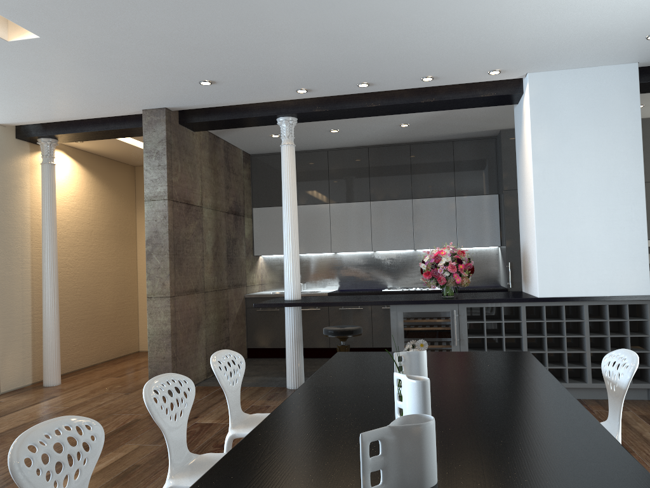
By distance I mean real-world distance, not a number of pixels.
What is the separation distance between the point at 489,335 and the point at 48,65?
449cm

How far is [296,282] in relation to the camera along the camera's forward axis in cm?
600

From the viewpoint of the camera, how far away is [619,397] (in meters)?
2.68

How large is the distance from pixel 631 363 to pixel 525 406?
30.8 inches

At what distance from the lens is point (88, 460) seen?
1877 mm

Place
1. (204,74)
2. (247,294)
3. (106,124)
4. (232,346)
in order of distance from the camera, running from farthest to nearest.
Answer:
(247,294) > (232,346) > (106,124) > (204,74)

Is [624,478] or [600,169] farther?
[600,169]

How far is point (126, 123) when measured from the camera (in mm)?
6288

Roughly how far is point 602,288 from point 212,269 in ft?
14.1

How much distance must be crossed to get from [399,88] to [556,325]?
274cm

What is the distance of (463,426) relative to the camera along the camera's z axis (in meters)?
1.95

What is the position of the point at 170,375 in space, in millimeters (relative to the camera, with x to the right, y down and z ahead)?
(-710, 605, 2587)

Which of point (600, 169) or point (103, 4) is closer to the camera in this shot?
point (103, 4)

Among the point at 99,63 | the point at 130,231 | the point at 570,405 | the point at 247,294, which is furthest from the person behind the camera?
the point at 130,231

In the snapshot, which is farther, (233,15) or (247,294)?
(247,294)

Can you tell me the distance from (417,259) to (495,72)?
3.69 m

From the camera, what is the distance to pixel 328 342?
7.77 metres

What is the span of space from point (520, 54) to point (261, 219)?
4714mm

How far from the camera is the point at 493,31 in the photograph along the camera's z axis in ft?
13.8

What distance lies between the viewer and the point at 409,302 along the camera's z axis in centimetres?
533

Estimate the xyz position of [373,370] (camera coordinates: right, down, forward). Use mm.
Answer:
(259, 677, 3008)

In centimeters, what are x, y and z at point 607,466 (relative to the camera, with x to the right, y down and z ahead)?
(77, 61, 154)

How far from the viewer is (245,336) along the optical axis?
800 cm
